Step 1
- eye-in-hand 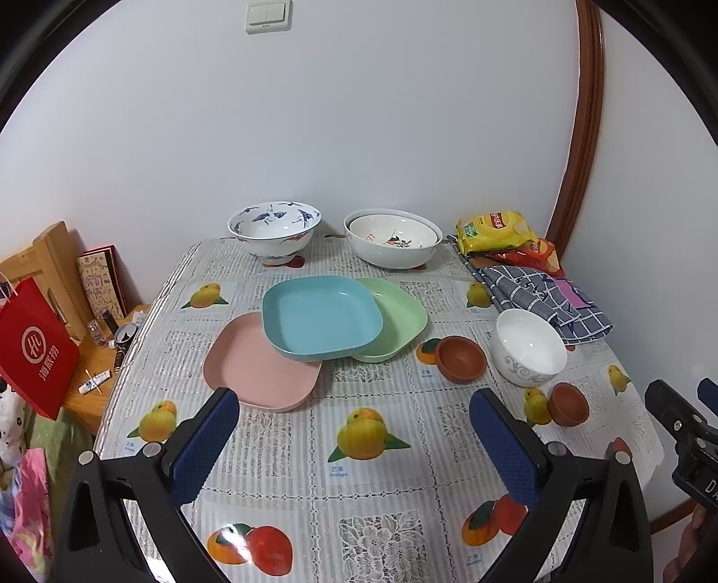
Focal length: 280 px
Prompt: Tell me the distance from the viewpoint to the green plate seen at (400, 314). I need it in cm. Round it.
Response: Approximately 43 cm

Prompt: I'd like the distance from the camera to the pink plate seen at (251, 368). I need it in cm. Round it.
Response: Approximately 33 cm

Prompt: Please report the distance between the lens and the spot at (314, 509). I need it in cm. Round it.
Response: Approximately 21 cm

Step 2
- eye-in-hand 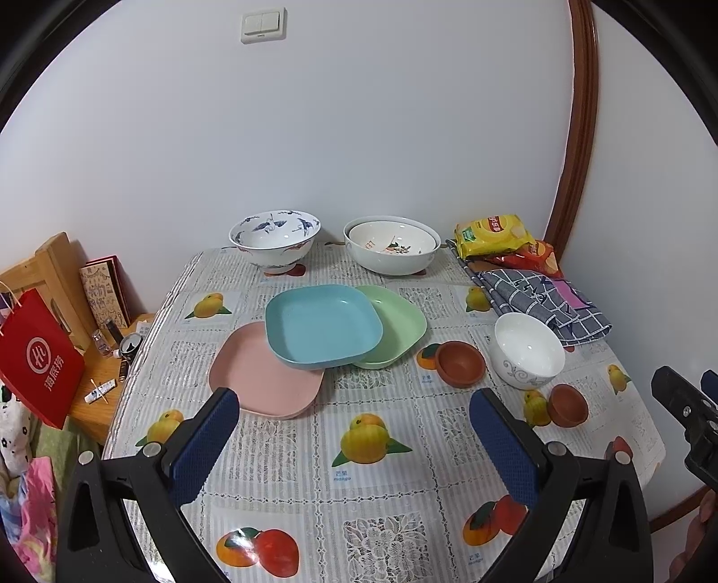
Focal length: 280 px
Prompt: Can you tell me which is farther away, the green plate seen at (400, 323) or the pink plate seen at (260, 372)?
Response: The green plate

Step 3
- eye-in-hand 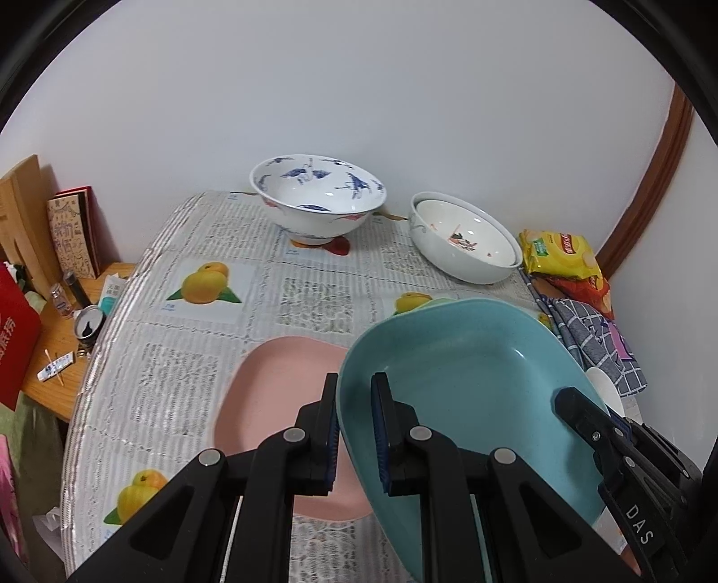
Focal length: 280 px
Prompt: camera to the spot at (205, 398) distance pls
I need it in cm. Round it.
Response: Approximately 21 cm

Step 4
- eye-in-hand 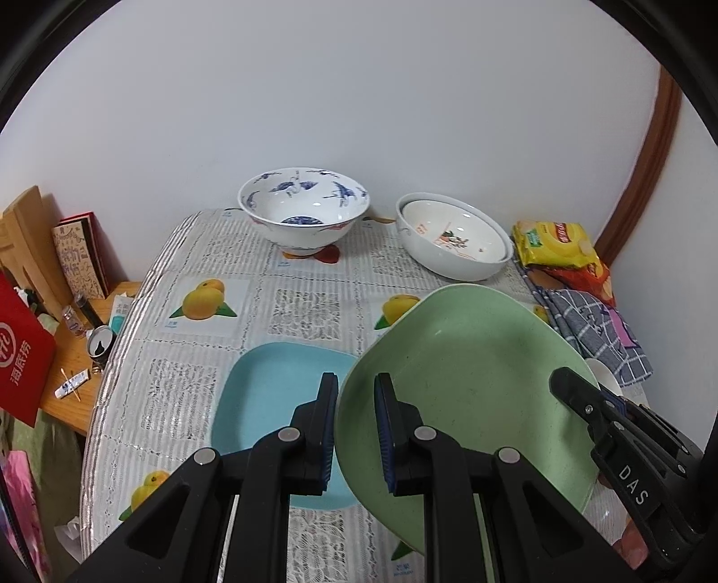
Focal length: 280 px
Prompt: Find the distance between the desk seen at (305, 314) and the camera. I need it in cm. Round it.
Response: Approximately 32 cm

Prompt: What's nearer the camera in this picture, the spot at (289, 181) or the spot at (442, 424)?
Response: The spot at (442, 424)

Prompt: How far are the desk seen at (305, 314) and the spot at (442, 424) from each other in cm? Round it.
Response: Approximately 22 cm

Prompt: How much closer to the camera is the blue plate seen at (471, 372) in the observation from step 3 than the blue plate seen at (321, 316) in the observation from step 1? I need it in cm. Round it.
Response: 21 cm

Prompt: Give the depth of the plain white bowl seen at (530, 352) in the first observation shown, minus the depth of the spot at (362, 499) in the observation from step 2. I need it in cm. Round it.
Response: 13 cm

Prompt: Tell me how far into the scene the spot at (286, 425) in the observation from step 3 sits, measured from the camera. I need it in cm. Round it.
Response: Approximately 21 cm

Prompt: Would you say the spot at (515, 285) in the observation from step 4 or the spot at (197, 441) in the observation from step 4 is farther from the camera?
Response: The spot at (515, 285) in the observation from step 4

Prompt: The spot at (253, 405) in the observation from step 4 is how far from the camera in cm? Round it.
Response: Approximately 23 cm

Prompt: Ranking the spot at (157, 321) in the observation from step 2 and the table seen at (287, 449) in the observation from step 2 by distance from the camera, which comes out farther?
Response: The spot at (157, 321) in the observation from step 2

